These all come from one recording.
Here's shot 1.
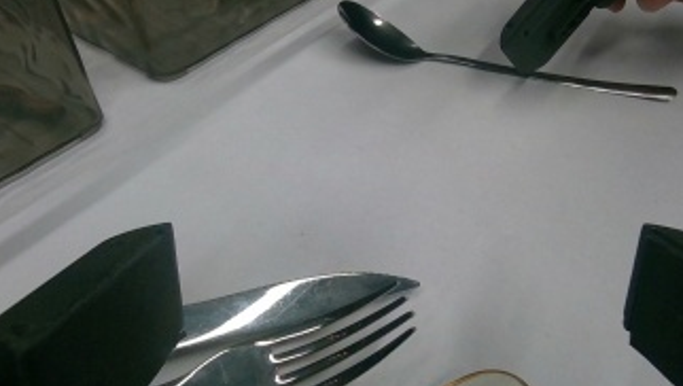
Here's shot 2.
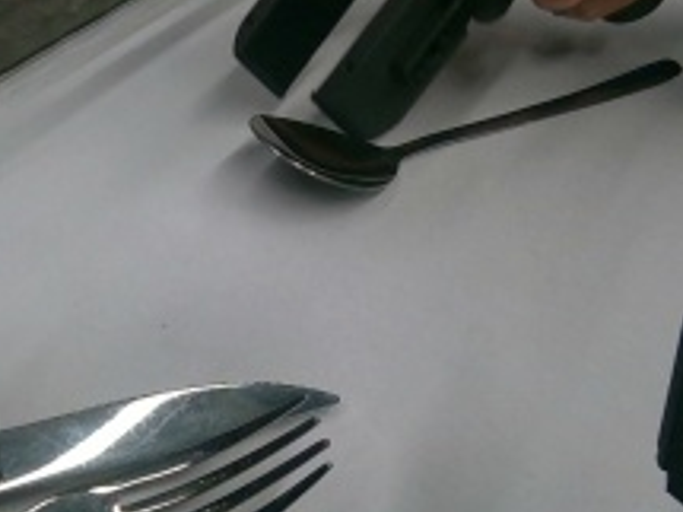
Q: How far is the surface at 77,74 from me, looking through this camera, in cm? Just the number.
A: 22
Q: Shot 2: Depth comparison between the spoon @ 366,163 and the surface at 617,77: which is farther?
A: surface at 617,77
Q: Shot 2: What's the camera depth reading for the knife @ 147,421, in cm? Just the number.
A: 14
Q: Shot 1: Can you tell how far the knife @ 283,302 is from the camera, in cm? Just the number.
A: 15
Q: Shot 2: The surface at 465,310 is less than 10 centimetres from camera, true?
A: no
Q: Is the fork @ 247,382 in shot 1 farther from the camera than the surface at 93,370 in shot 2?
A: no
